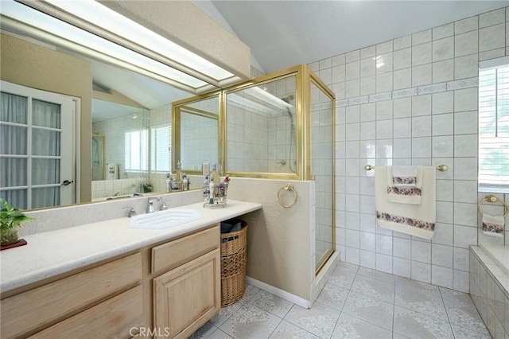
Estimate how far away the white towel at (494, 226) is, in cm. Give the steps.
Edges: (483, 213), (502, 236)
Actual size ≈ 24.1 cm
Size in the image = √((502 - 483)² + (236 - 213)²) = 30 px
Focal length ≈ 210 px
Distance from the camera = focal length × actual size / size in the image = 210 × 24.1 / 30 = 168.7 cm
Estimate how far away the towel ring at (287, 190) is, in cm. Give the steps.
Edges: (287, 183), (287, 208)
Actual size ≈ 20.5 cm
Size in the image = 208 - 183 = 25 px
Distance from the camera = focal length × actual size / size in the image = 210 × 20.5 / 25 = 172.2 cm
